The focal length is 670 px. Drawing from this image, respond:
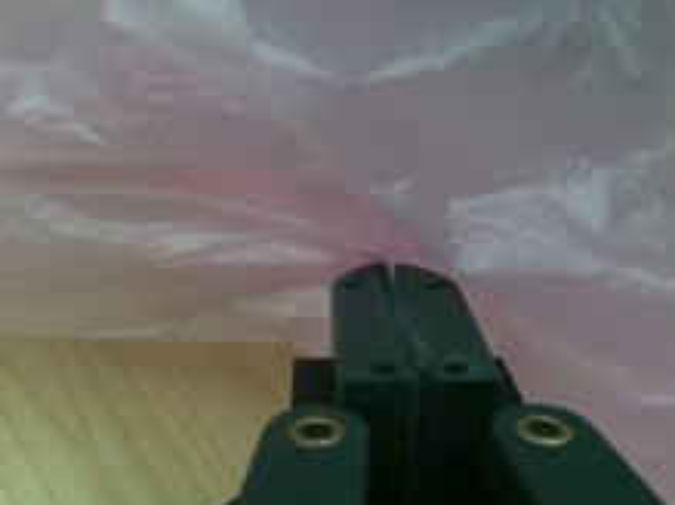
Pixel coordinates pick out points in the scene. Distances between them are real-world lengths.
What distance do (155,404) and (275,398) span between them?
0.026m

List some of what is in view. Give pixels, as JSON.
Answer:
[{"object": "bag", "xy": [143, 130]}]

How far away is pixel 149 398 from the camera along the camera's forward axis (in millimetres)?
136

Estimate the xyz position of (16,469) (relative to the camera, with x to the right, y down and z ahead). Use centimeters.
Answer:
(-6.0, 4.1, 12.3)

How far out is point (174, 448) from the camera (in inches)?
5.09

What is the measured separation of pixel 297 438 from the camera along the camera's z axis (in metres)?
0.068

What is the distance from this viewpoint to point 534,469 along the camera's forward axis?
64 millimetres

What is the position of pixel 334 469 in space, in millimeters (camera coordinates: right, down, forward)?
(0, 21, 63)

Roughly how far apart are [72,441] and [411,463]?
79mm

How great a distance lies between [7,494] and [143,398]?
0.096ft

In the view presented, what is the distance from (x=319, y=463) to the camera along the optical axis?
0.064 meters

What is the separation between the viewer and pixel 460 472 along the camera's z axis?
78 millimetres

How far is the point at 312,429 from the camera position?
70 millimetres

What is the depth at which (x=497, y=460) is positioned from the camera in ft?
0.221
